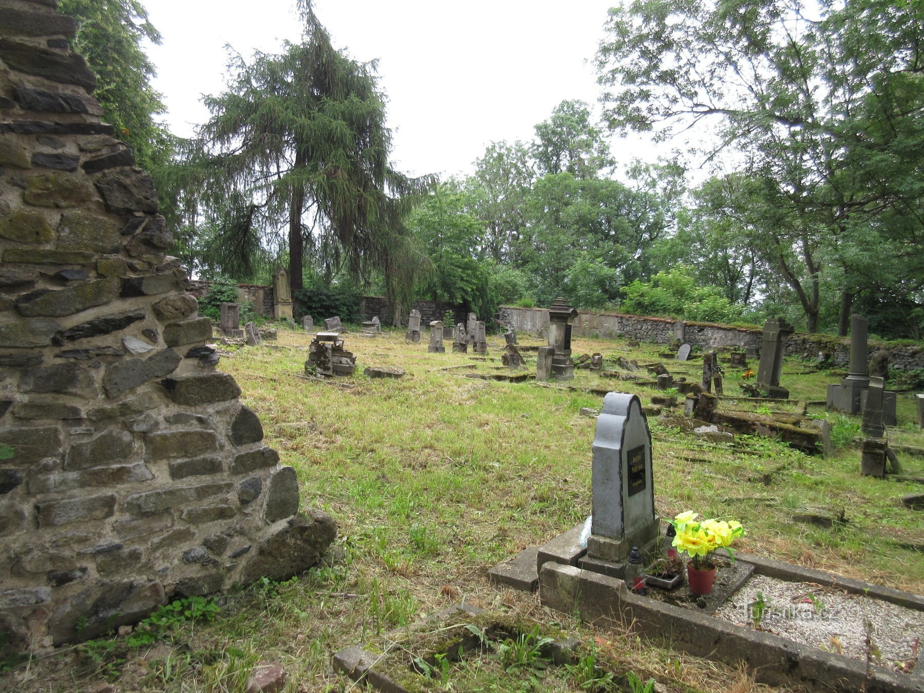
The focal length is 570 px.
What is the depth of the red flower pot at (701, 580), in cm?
320.7
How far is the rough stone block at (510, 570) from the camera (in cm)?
355.5
